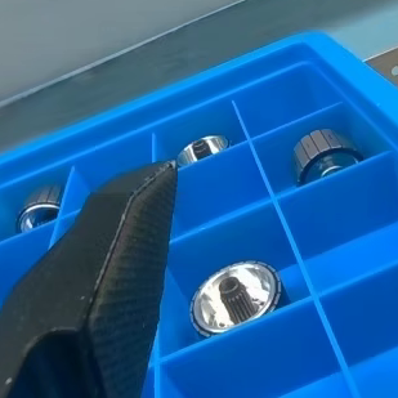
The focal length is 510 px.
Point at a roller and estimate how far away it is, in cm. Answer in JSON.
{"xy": [236, 296], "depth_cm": 17.3}
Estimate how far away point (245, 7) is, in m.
0.586
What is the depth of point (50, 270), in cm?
6.6
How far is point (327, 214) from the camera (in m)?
0.203
